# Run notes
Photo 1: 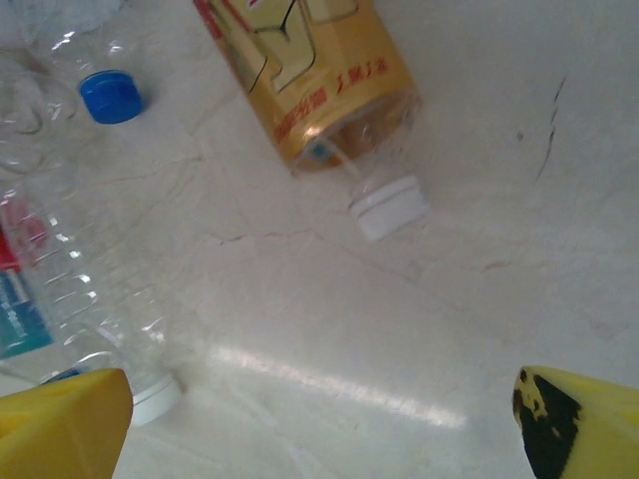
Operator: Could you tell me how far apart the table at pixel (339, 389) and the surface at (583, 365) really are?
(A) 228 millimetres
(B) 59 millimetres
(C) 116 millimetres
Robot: (C)
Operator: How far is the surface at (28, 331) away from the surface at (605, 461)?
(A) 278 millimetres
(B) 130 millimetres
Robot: (A)
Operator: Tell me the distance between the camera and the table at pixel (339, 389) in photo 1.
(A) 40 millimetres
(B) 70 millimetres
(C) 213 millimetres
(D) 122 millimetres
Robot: (C)
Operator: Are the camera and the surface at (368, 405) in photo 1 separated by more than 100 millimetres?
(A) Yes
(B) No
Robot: (A)
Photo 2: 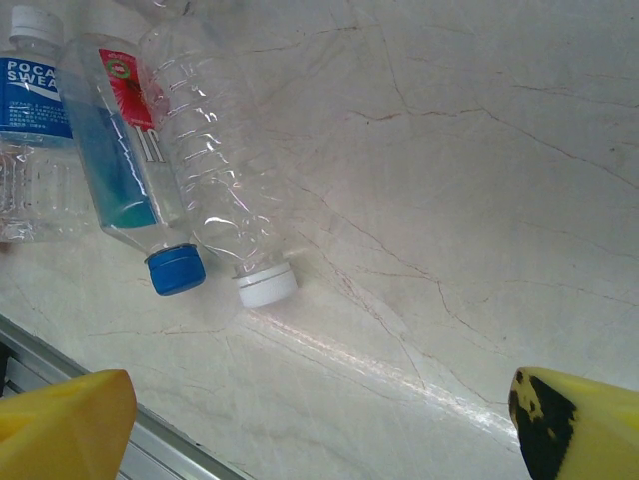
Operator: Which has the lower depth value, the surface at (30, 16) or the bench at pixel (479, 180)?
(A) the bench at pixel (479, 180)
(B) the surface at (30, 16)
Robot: (A)
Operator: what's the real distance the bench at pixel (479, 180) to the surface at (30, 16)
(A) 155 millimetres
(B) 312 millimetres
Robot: (B)
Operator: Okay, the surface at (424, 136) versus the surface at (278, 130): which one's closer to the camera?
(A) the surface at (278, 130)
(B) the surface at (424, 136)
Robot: (B)
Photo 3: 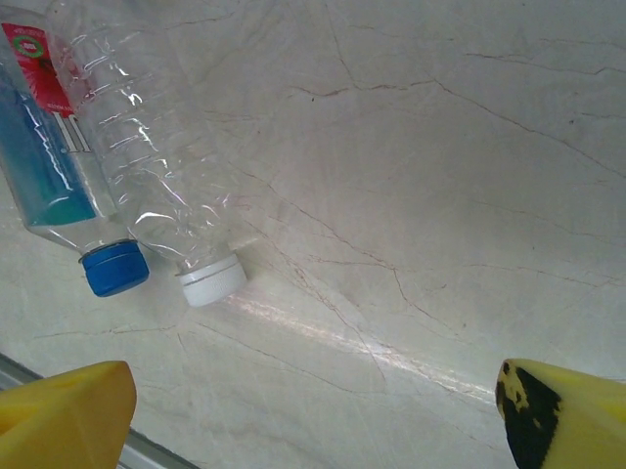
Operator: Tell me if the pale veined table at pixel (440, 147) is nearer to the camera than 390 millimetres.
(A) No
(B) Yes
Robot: (B)
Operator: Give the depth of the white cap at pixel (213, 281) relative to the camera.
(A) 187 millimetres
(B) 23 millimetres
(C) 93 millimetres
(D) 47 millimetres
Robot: (A)
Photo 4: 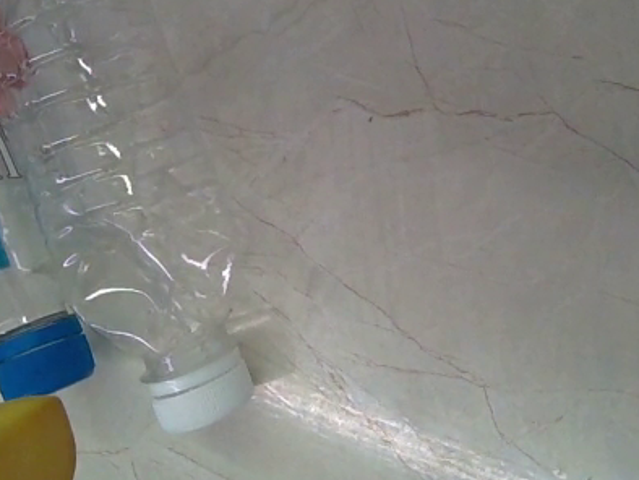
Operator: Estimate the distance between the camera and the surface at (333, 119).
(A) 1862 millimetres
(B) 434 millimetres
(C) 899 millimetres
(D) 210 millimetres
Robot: (D)
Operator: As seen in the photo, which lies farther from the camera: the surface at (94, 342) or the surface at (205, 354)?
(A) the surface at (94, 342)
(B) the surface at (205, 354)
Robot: (A)
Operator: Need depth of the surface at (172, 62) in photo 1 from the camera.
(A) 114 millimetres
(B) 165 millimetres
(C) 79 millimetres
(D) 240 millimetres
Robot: (D)
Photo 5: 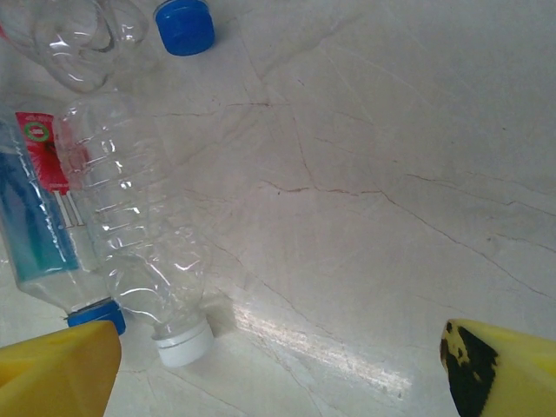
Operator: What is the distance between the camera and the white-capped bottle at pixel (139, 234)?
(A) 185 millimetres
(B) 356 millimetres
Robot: (A)
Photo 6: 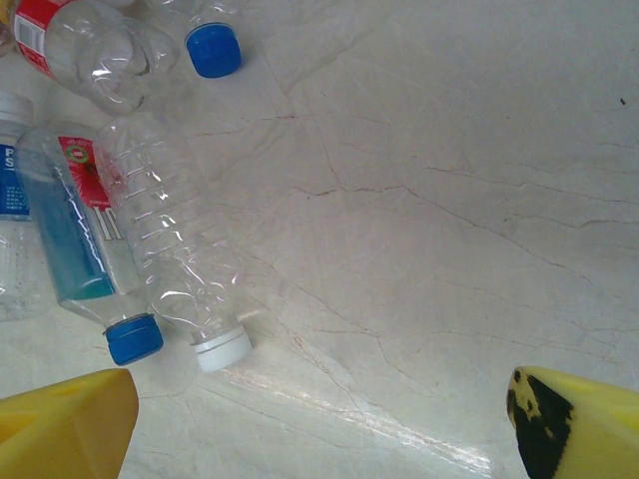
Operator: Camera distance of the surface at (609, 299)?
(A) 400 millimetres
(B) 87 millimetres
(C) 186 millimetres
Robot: (C)
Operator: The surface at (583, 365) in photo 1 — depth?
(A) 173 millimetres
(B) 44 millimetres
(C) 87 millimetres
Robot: (A)
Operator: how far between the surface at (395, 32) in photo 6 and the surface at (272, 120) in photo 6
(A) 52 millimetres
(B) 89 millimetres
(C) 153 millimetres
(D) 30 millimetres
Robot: (B)
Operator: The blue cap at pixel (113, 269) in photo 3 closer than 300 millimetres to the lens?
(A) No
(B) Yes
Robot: (B)
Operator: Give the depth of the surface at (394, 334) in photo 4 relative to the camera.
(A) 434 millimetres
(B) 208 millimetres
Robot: (B)
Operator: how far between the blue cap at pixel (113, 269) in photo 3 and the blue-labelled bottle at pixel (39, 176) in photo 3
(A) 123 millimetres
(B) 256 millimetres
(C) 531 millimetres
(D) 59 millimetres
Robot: (D)
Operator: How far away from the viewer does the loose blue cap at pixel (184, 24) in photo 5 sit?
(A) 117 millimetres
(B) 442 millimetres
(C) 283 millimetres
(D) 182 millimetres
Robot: (D)
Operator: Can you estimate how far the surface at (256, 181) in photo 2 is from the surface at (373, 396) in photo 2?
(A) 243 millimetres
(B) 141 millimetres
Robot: (B)
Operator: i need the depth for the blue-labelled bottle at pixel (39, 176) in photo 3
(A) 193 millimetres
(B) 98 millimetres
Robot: (A)
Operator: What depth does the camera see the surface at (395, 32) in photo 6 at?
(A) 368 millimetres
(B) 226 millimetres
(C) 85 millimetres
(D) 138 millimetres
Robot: (B)
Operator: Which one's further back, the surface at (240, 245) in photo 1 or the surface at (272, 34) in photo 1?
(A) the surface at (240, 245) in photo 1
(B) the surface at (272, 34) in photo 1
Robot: (A)
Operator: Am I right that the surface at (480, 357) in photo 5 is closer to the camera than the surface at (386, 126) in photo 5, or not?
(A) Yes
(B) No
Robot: (A)
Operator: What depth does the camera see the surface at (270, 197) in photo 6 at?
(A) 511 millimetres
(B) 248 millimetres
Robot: (B)
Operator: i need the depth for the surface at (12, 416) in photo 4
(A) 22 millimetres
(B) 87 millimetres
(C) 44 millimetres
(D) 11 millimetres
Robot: (B)
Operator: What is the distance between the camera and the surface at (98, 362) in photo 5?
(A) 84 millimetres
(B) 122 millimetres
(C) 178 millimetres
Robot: (A)
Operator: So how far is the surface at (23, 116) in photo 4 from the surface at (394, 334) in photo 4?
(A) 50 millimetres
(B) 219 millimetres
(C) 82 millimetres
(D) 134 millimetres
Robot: (D)
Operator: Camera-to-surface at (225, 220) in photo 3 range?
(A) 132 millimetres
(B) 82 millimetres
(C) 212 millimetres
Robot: (C)
